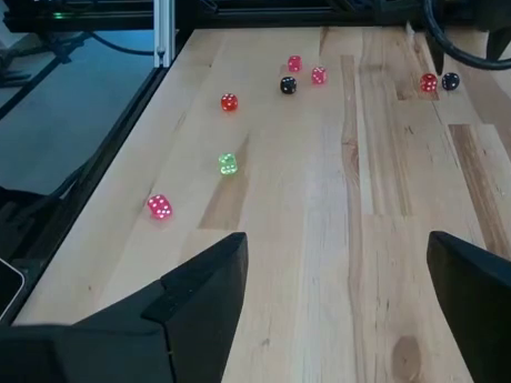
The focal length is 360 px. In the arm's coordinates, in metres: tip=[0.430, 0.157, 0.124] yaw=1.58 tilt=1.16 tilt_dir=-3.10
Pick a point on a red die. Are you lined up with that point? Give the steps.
Red die: at (160, 207)
Spot straight below the gripper: (348, 381)
Error right in the picture ≈ -0.136 m
Error up in the picture ≈ 0.120 m
Picture right, in the arm's axes = (cos(yaw), sin(yaw)) = (cos(1.58), sin(1.58)) = (-0.009, 1.000)
Picture up, in the arm's axes = (-sin(yaw), cos(yaw)) = (-1.000, -0.009)
Move = error right × picture right + error up × picture up = -0.136 × (-0.009, 1.000) + 0.120 × (-1.000, -0.009) = (-0.119, -0.137) m
New position = tip + move = (0.430, 0.157) + (-0.119, -0.137) = (0.311, 0.020) m
Distance to move = √((-0.119)² + (-0.137)²) = 0.181 m
Lined up (within 0.02 m)? 0.181 ≥ 0.02, so no
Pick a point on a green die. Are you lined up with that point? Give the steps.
Green die: at (227, 160)
Spot straight below the gripper: (348, 381)
Error right in the picture ≈ -0.091 m
Error up in the picture ≈ 0.171 m
Picture right, in the arm's axes = (cos(yaw), sin(yaw)) = (cos(1.58), sin(1.58)) = (-0.009, 1.000)
Picture up, in the arm's axes = (-sin(yaw), cos(yaw)) = (-1.000, -0.009)
Move = error right × picture right + error up × picture up = -0.091 × (-0.009, 1.000) + 0.171 × (-1.000, -0.009) = (-0.170, -0.093) m
New position = tip + move = (0.430, 0.157) + (-0.170, -0.093) = (0.260, 0.064) m
Distance to move = √((-0.170)² + (-0.093)²) = 0.194 m
Lined up (within 0.02 m)? 0.194 ≥ 0.02, so no
